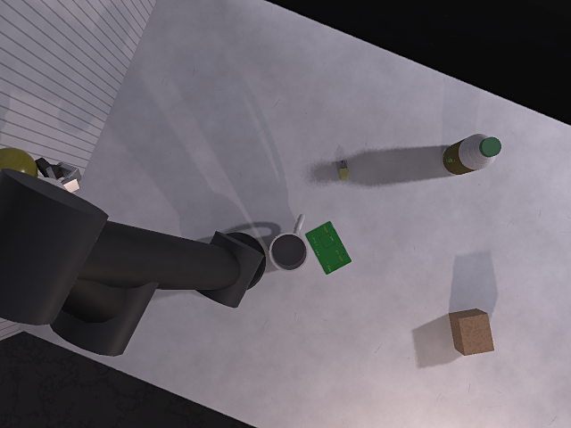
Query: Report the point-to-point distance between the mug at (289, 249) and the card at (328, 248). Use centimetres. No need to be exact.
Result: approx 7 cm
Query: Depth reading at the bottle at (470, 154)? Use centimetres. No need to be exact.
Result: Close to 91 cm.
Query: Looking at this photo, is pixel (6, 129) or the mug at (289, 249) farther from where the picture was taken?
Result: The mug at (289, 249) is deeper.
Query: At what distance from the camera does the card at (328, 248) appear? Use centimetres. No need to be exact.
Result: About 105 cm.
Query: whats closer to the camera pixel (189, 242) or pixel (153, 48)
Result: Pixel (189, 242) is closer to the camera.
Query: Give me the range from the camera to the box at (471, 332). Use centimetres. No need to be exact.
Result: Depth: 99 cm.
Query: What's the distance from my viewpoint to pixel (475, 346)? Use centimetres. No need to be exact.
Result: 99 cm or so.
